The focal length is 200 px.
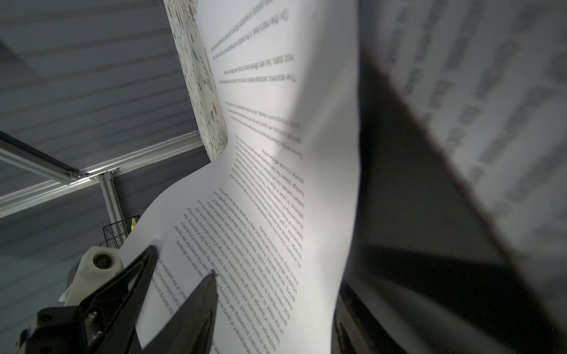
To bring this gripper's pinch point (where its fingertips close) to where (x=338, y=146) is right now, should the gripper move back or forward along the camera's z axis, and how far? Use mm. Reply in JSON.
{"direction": "back", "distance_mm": 21}

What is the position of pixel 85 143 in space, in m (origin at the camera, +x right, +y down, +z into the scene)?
(-0.585, -0.085, 0.620)

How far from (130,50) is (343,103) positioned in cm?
57.1

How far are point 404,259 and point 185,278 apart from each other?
0.161 metres

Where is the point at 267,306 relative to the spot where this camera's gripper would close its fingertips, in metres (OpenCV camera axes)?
(-0.003, 0.033, 0.039)

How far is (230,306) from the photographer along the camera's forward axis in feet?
0.459

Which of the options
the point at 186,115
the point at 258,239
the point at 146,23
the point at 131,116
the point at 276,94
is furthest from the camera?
the point at 186,115

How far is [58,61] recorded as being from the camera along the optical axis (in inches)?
15.88

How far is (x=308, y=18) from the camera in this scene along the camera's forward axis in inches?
2.46

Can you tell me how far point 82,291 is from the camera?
0.203 metres

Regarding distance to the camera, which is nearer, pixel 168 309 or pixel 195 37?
pixel 168 309

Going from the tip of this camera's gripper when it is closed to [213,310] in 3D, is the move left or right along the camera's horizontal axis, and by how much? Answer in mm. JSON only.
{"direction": "left", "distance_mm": 25}

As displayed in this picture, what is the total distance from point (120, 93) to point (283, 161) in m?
0.612

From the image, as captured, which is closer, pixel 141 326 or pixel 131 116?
pixel 141 326

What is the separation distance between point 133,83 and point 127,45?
0.342 feet

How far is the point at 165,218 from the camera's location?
0.661 feet

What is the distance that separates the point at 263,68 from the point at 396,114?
72 millimetres

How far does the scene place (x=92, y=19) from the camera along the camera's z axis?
0.372m

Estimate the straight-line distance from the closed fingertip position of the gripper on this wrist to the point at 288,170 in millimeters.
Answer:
59

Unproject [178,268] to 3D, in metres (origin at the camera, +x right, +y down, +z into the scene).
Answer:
(-0.081, 0.076, 0.170)

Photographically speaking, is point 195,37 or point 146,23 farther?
point 146,23

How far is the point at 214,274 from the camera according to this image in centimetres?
15.4

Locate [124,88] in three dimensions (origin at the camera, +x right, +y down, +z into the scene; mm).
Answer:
(-393, -207, 526)

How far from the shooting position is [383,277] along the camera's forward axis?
7.8cm

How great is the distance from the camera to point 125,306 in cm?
16.1

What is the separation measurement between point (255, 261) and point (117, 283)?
0.138 metres

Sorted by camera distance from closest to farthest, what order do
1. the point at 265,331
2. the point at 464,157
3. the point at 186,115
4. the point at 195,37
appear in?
1. the point at 464,157
2. the point at 265,331
3. the point at 195,37
4. the point at 186,115
